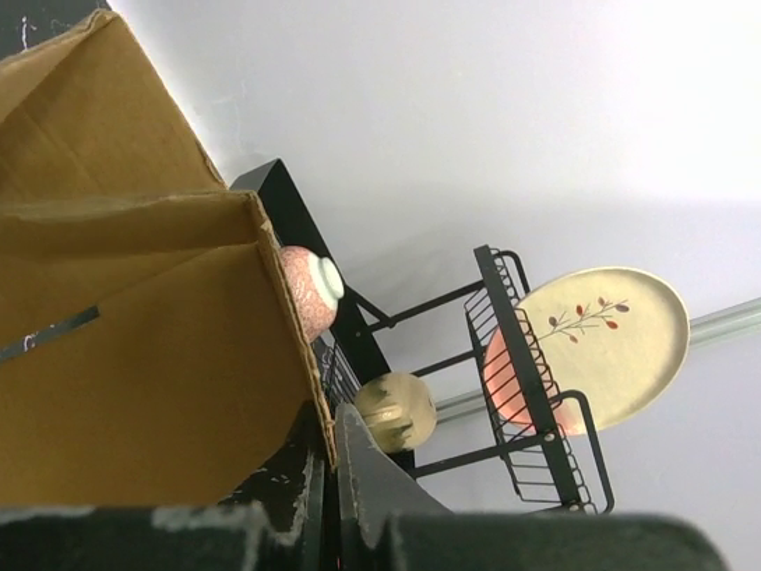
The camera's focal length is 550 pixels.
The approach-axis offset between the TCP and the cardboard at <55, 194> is 0.053 meters.
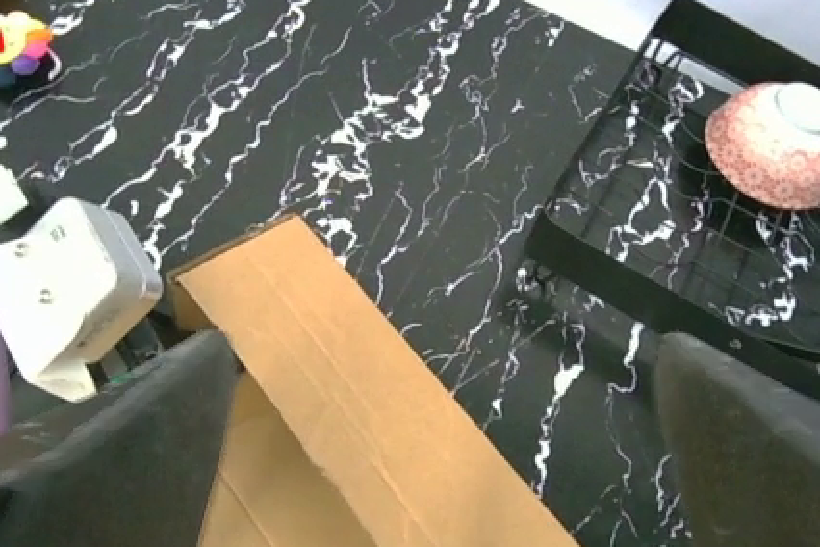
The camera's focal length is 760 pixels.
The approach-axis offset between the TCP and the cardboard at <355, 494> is 0.023 meters.
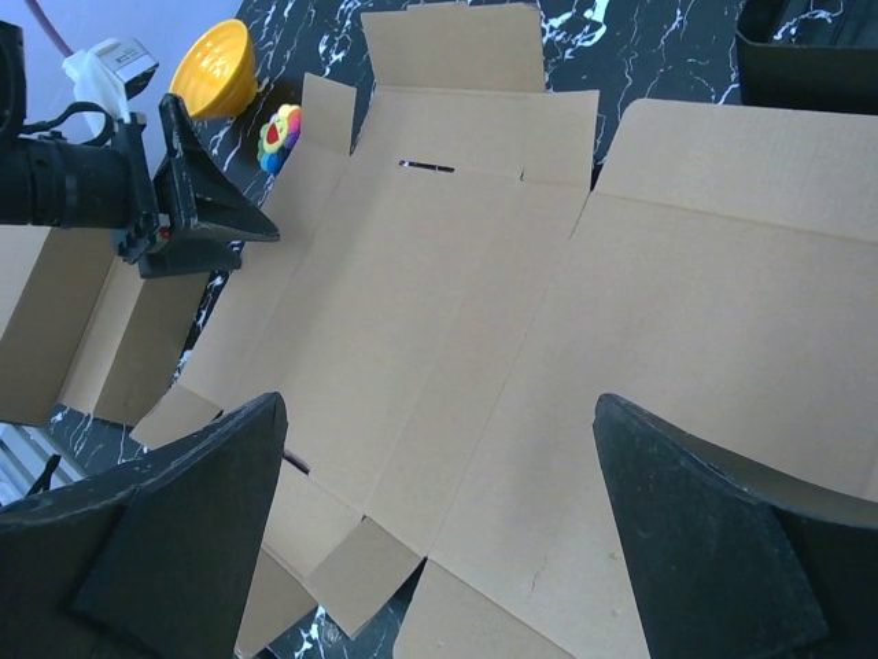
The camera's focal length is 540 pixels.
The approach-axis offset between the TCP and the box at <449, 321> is 0.169 meters.
